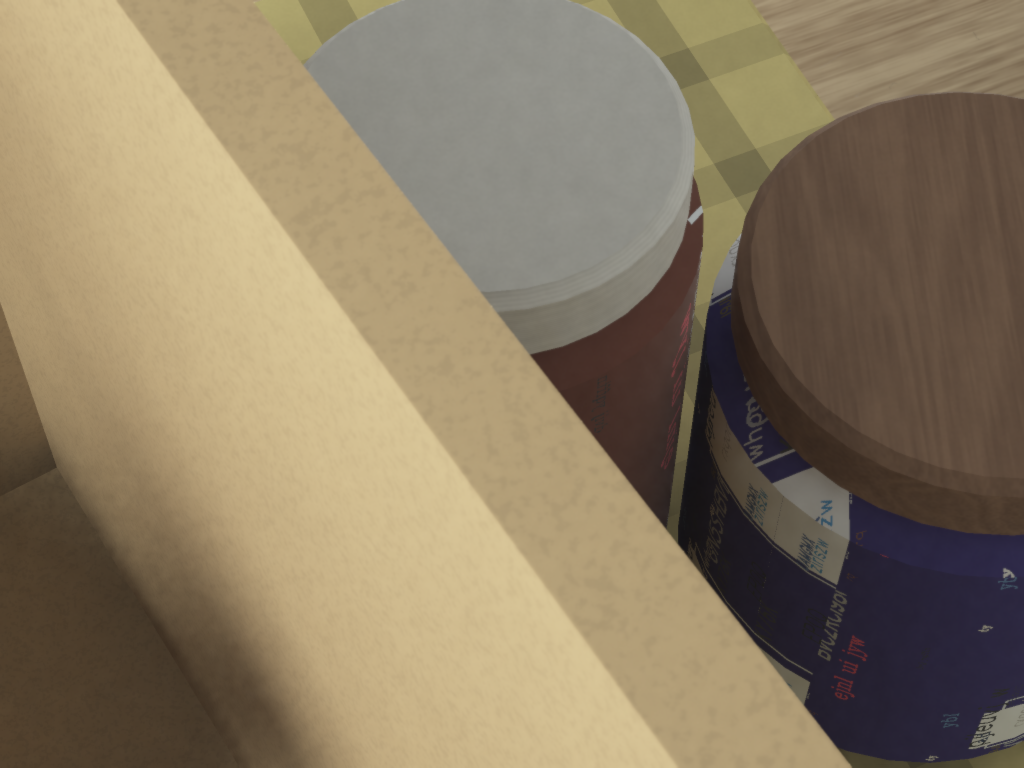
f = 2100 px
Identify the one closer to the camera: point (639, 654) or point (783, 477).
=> point (639, 654)
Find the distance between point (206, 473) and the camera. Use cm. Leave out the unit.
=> 25.9
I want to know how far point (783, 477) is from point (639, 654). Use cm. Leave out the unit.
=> 17.9
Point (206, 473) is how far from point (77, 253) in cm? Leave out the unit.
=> 3.4
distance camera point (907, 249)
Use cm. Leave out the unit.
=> 32.5
